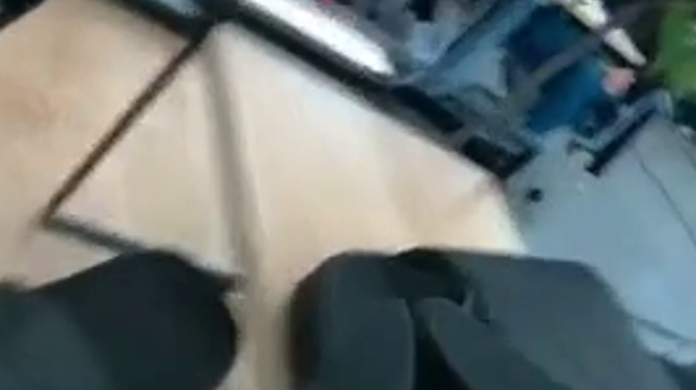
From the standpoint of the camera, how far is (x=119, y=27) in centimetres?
57.3

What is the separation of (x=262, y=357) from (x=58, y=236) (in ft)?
0.680

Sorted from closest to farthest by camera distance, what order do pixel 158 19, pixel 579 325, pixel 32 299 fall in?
pixel 579 325
pixel 32 299
pixel 158 19

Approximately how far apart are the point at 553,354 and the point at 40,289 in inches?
8.69

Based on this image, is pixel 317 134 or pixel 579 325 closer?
pixel 579 325

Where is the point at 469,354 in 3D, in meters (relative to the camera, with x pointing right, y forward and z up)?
(0.012, 0.086, -0.016)

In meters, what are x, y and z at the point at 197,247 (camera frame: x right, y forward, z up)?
(-0.088, 0.488, -0.030)

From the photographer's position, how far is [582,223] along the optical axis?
3425 mm

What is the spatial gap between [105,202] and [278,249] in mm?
209

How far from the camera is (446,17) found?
289.6 cm

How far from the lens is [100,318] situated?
351mm

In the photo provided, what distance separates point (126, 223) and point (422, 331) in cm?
38.6

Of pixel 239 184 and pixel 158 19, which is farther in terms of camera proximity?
pixel 158 19

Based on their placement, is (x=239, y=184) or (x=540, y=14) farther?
(x=540, y=14)

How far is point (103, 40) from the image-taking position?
1.800 ft

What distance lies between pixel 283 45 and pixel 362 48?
12.0cm

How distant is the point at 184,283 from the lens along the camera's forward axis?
40.9 cm

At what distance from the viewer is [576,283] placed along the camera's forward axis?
29.0 centimetres

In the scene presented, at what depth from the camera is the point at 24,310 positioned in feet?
1.110

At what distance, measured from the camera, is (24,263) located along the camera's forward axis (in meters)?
0.389

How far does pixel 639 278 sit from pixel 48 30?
10.865ft

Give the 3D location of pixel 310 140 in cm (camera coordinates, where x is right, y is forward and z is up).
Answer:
(-1.6, 34.4, 2.2)

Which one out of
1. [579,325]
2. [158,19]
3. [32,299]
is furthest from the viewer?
[158,19]
